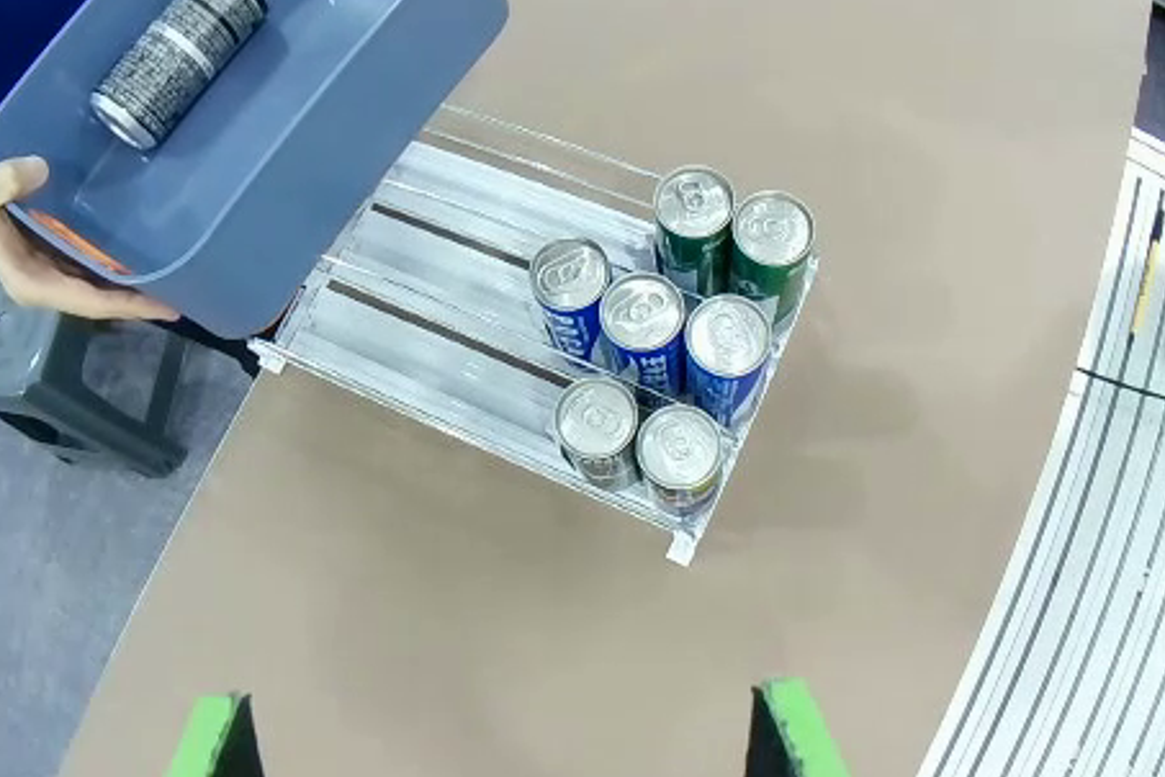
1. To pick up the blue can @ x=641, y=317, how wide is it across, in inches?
I'd estimate 2 inches.
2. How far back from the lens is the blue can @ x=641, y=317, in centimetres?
55 centimetres from the camera.
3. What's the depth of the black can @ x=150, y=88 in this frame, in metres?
Estimated at 0.49 metres.
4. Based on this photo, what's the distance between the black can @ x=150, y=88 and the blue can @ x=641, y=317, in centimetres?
Roughly 32 centimetres in a straight line.
